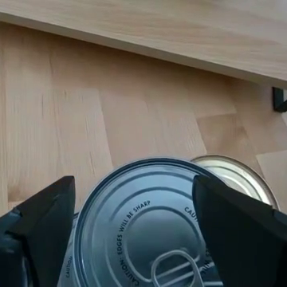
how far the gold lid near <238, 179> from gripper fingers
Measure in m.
0.127 meters
